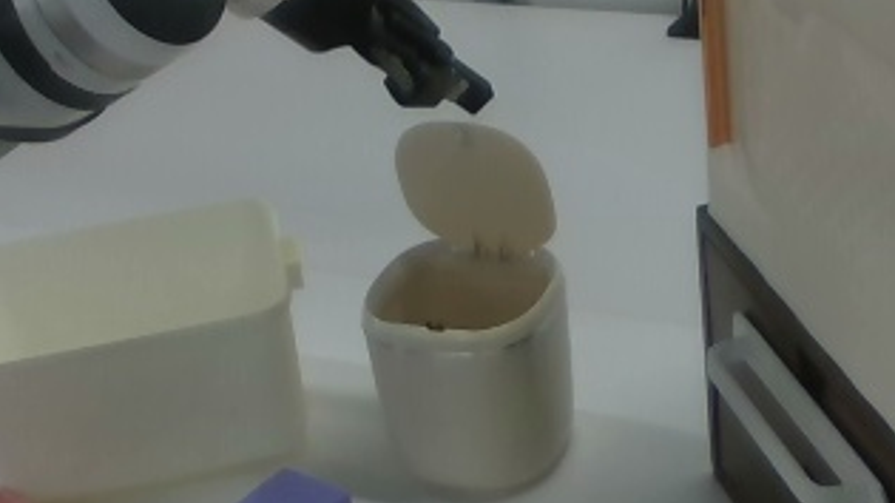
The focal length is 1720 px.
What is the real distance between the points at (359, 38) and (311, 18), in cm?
3.4
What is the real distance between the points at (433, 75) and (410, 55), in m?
0.027
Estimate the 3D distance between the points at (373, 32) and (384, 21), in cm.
2.2
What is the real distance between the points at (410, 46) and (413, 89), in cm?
3.5
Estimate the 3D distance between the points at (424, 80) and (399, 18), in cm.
4.6
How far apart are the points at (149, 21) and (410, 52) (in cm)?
22.6
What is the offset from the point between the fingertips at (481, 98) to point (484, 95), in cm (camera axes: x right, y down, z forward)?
0.2, 0.1, -1.8
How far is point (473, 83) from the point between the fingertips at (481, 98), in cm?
2.1
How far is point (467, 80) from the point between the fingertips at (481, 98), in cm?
2.7
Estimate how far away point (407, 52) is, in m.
1.069
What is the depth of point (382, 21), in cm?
105.9
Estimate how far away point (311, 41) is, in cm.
104.5
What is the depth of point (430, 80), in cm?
105.7
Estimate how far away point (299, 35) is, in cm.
104.3
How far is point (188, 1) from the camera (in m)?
0.896
